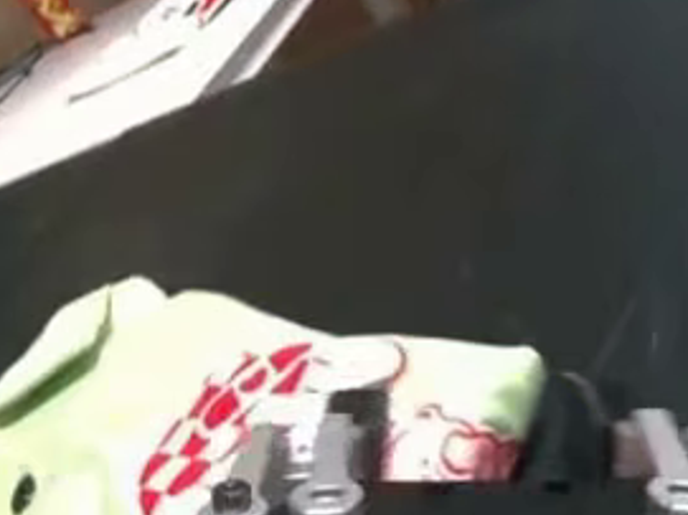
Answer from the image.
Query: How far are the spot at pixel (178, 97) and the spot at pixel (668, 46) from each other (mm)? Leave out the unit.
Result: 539
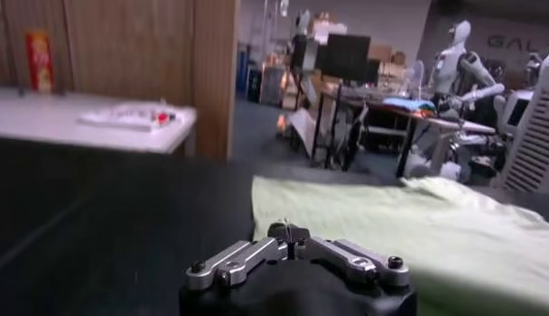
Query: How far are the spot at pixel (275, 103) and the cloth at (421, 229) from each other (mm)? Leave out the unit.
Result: 5950
